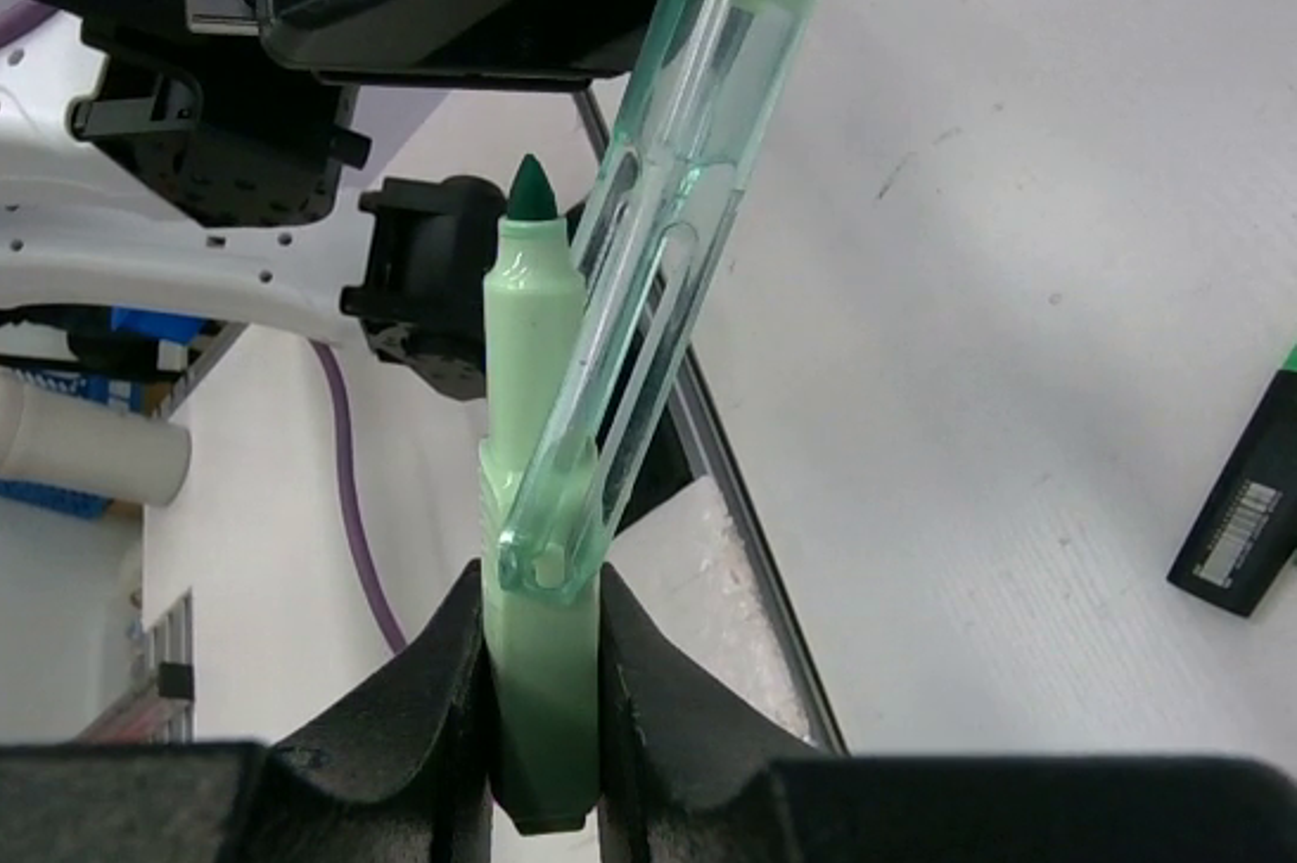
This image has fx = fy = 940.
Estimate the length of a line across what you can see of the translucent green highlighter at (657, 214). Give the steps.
Real span ≈ 1.4 cm
Edge pixels: (596, 191), (723, 239)
Span in pixels = sqrt((723 - 596)^2 + (239 - 191)^2) = 136 px
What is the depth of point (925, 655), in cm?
34.6
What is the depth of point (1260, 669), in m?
0.274
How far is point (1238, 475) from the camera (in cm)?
28.0
